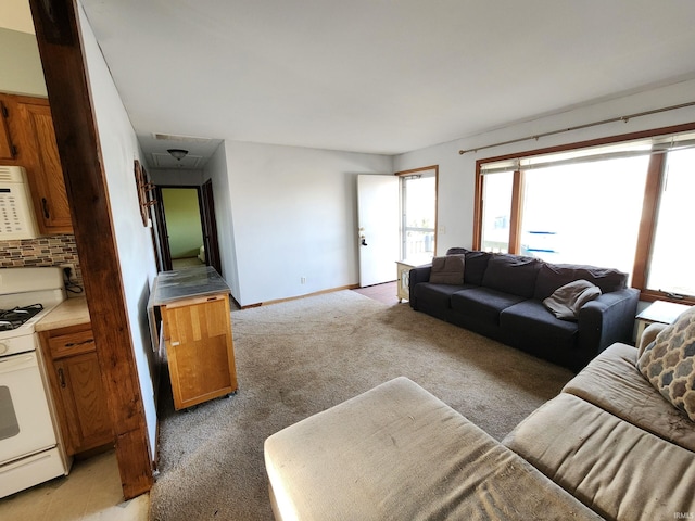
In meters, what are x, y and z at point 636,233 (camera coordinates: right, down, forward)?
(2.70, -0.25, 2.65)

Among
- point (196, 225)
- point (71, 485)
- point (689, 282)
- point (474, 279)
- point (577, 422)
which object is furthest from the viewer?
point (196, 225)

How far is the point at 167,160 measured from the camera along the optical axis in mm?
4973

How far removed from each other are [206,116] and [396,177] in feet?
10.7

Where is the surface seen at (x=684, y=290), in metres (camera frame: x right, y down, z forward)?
(2.87, 0.25, 2.42)

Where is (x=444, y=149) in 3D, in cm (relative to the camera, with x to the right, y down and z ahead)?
(145, -166, 423)

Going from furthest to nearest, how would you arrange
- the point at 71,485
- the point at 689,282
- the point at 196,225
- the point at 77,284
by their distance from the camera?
the point at 196,225 > the point at 689,282 > the point at 77,284 > the point at 71,485

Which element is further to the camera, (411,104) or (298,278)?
(298,278)

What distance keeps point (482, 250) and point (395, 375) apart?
2418 millimetres

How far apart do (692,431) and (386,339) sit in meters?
2.14

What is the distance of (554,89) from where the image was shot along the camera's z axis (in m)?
2.35

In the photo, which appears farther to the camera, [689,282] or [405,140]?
[405,140]

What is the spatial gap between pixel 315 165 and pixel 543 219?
10.4 ft

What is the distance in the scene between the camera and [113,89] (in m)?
1.99

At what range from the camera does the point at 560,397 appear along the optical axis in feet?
4.74

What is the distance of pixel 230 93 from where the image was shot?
2289mm

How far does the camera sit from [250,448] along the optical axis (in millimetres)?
1712

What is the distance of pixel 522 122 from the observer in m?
3.27

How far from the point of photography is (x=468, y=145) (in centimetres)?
389

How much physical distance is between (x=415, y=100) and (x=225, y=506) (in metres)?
3.10

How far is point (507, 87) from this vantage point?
7.52ft

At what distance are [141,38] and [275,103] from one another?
1.07 metres

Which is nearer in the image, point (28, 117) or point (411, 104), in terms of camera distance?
point (28, 117)
